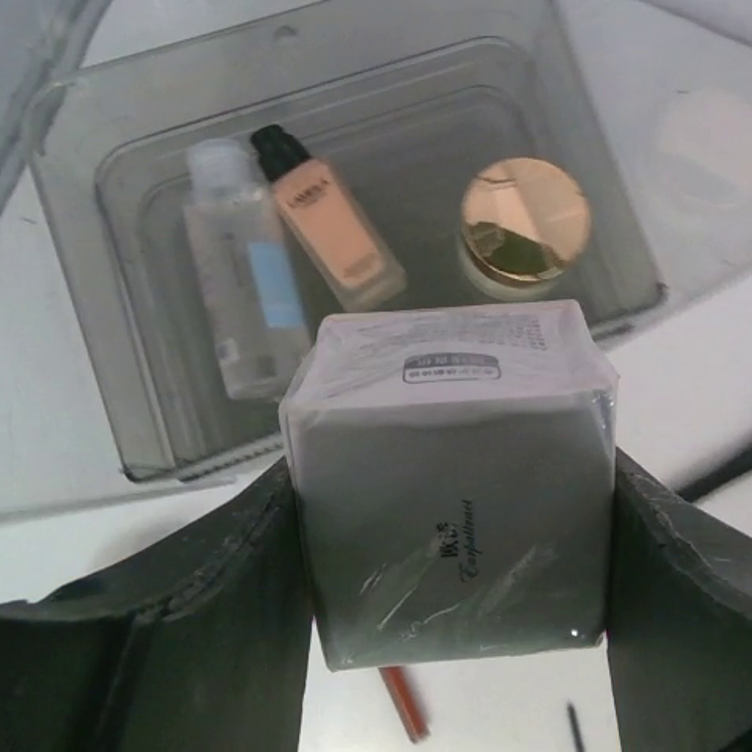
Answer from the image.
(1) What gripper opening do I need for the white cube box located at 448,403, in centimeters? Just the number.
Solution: 5.2
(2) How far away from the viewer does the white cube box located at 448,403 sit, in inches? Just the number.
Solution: 4.2
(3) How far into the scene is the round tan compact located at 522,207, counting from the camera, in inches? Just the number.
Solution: 11.8
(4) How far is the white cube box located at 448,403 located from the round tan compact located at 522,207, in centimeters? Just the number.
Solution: 21.0
